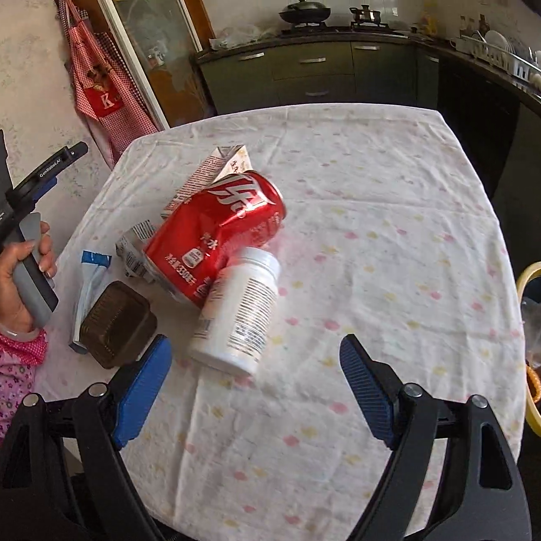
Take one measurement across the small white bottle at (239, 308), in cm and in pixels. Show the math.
Physical span: about 4.1 cm
Endpoints: (207, 298), (269, 319)
Span in pixels = sqrt((269 - 207)^2 + (319 - 298)^2) = 65 px
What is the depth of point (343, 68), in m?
1.018
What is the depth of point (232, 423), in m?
0.152
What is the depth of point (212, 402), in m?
0.163
